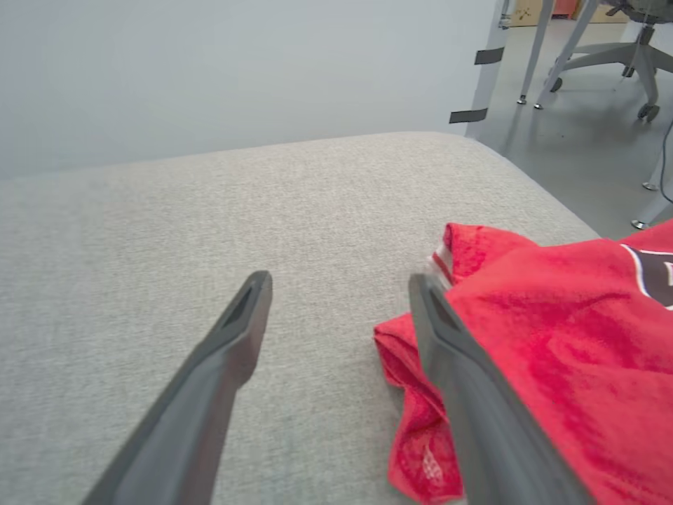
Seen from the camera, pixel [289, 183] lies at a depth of 0.299 m.
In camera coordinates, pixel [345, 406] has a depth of 0.159 m.
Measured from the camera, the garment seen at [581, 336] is 0.158 m away.
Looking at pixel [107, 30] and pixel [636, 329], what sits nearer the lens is pixel [636, 329].
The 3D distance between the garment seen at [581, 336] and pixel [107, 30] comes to 0.593 m.
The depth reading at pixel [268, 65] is 0.494 m.
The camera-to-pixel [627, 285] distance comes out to 0.164 m.
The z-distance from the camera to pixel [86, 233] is 0.246 m.
